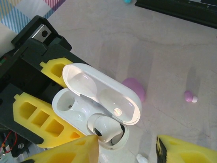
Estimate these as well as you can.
Query: I want to point straight at the white bud at pixel 140,161. In my camera view, up or down?
Result: Down
Query: how much further forward from the jaw tips to the white bud at pixel 140,161
Give it in millimetres. Write numbers in words.
Result: One hundred twenty-seven millimetres
Query: Determine the axial distance between the fingertips and the pink bud at pixel 189,96. Give it in millimetres. Write numbers in words.
Result: One hundred eighty-two millimetres
